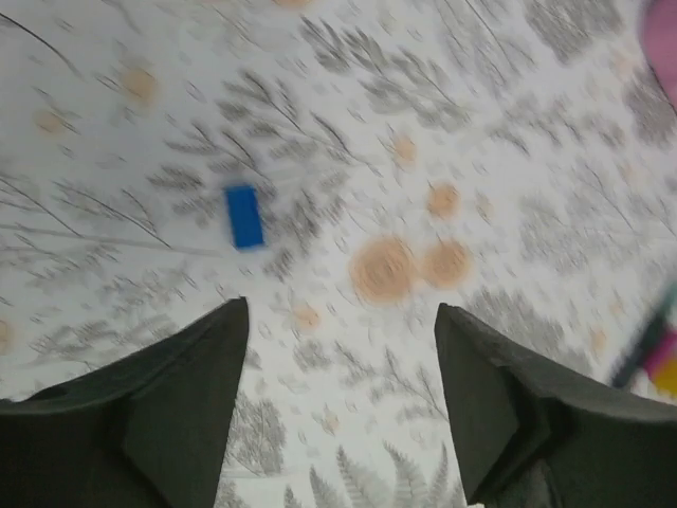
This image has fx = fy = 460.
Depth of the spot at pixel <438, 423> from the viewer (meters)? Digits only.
0.290
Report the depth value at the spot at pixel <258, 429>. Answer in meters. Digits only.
0.254
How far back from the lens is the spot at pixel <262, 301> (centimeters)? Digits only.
24.4
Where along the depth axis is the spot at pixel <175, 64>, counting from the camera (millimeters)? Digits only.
216
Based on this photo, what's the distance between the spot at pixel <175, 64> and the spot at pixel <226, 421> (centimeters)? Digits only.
17.0
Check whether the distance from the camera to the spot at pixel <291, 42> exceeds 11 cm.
yes
